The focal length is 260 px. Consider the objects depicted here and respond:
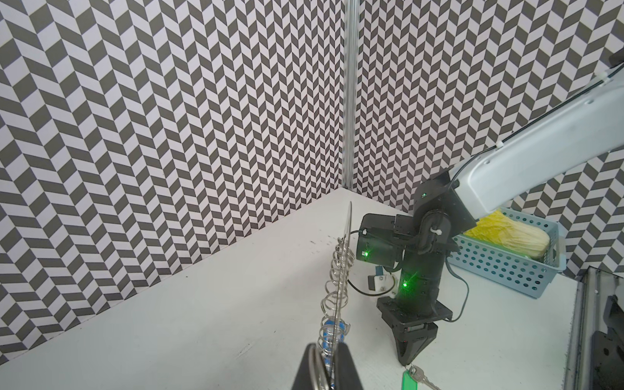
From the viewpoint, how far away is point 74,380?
404 millimetres

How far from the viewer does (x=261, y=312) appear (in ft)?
1.65

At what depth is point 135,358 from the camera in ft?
1.42

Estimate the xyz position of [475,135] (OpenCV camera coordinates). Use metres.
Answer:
(0.409, -0.139, 0.647)

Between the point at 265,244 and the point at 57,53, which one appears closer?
the point at 57,53

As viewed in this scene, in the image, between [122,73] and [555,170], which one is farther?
[122,73]

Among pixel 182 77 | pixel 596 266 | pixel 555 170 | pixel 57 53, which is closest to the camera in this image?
pixel 555 170

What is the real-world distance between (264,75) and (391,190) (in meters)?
0.51

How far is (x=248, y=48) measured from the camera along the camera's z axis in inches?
22.42

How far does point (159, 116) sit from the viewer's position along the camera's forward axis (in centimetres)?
48.5

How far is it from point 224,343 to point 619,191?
0.80 meters

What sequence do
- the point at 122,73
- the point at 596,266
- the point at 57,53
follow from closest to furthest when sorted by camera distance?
1. the point at 57,53
2. the point at 122,73
3. the point at 596,266

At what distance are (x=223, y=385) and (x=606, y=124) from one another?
535 mm

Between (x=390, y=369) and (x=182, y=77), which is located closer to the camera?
(x=390, y=369)

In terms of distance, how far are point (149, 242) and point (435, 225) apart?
540 mm

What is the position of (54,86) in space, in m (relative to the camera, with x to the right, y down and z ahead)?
(-0.372, -0.145, 0.384)

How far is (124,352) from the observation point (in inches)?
17.35

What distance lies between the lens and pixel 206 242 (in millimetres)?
632

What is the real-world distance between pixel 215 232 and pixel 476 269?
609 millimetres

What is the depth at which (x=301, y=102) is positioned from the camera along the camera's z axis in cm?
71.7

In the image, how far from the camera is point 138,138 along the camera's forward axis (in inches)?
18.58

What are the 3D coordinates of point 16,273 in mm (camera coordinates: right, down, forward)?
(-465, 116, 409)

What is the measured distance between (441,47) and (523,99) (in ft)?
0.70
